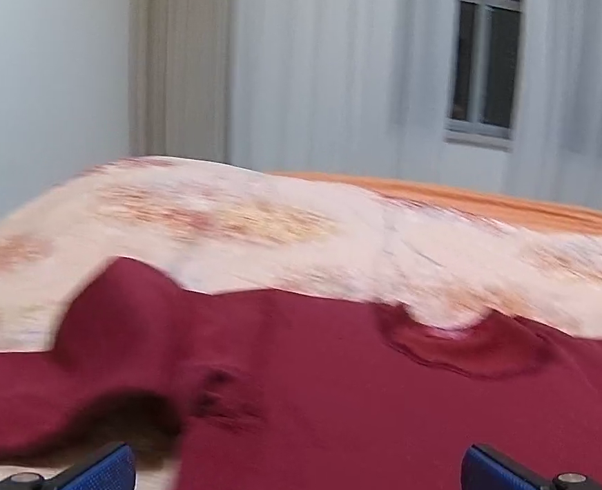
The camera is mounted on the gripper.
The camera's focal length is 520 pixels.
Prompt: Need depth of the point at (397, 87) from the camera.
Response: about 2.53m

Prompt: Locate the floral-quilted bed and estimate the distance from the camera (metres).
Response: (224, 231), 0.57m

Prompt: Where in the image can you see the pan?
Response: I can't find the pan in this picture.

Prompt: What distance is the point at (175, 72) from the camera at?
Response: about 2.58m

